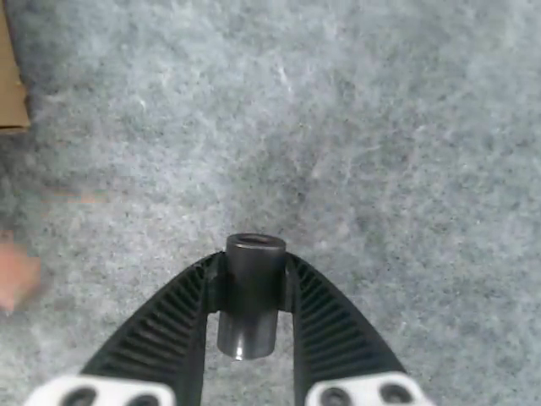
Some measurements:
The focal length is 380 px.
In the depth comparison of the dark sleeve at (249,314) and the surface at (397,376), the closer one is the surface at (397,376).
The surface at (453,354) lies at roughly 15.1 centimeters from the camera.
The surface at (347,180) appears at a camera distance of 13.7 centimeters.
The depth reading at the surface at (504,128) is 13.3 centimeters.
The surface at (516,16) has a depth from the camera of 12.7 centimeters.
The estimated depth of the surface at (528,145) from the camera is 13.5 centimeters.
